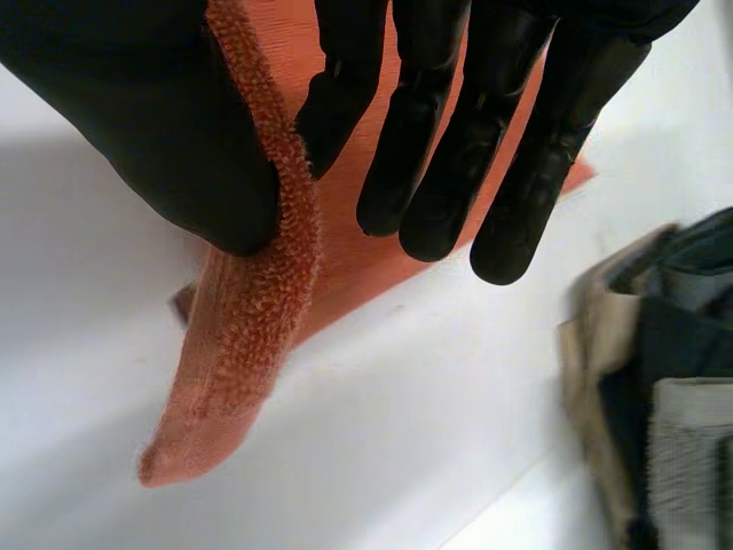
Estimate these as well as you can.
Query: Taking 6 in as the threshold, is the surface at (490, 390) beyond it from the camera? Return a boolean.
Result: true
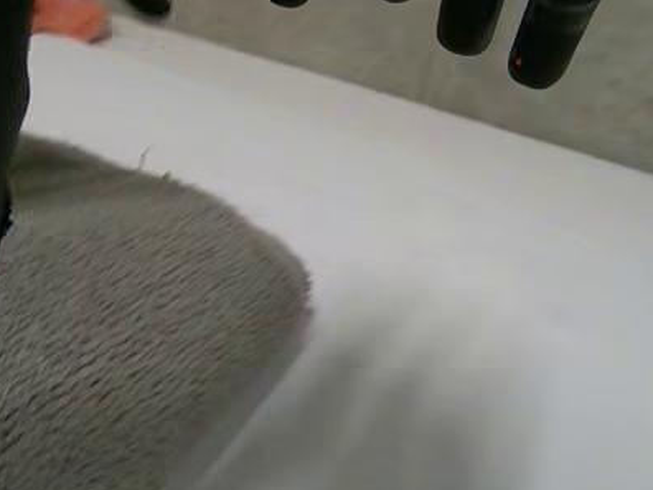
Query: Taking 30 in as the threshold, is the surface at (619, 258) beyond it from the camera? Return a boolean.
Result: false
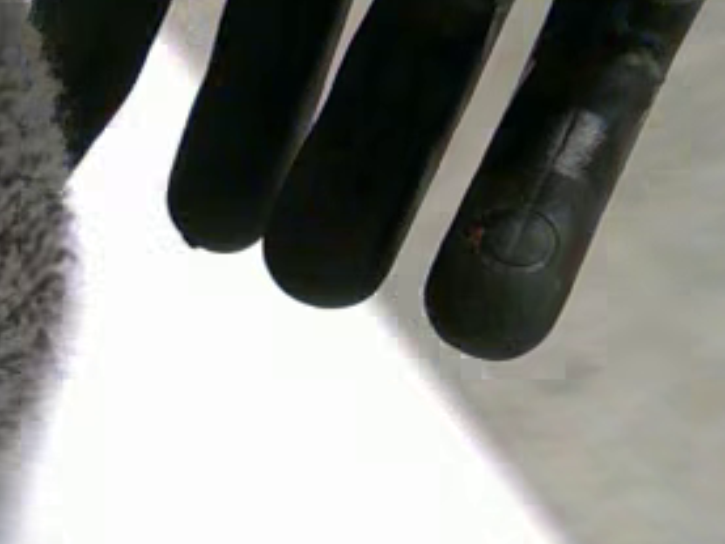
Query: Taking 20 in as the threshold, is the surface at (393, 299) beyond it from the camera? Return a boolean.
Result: true
